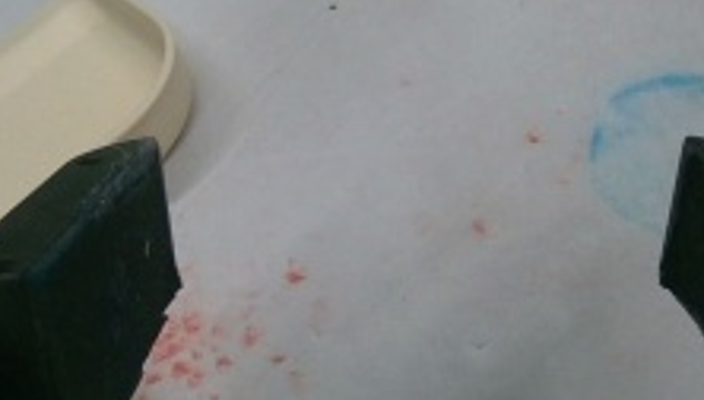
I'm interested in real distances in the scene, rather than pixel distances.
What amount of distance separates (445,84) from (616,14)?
5.3 cm

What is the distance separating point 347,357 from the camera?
15.4 centimetres

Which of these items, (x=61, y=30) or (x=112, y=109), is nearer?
(x=112, y=109)

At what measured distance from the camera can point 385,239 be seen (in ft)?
0.554

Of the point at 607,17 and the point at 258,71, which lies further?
the point at 258,71

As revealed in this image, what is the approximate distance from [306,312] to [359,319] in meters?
0.013

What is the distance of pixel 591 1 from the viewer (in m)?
0.198

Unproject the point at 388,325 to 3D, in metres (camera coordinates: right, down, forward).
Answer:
(0.008, 0.029, 0.156)

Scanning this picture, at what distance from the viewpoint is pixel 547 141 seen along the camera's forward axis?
6.85 inches

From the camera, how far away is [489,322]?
150mm

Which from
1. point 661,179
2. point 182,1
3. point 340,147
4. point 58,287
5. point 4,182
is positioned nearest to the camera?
point 58,287

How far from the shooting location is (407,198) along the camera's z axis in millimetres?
174

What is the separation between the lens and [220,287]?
0.566 ft

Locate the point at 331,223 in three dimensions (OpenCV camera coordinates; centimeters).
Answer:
(-0.5, 0.6, 17.5)

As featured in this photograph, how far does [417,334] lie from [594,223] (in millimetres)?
49

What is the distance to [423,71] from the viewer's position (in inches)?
7.81

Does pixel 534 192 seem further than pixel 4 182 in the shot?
No

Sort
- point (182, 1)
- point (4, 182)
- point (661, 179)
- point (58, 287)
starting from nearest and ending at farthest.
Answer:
point (58, 287) → point (661, 179) → point (4, 182) → point (182, 1)

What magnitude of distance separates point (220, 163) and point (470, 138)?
7.0 centimetres

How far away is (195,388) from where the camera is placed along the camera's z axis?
0.158m

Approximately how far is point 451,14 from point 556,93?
0.149ft

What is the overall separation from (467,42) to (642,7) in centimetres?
5.0

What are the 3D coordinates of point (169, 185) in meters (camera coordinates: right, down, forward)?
(-0.051, -0.004, 0.196)
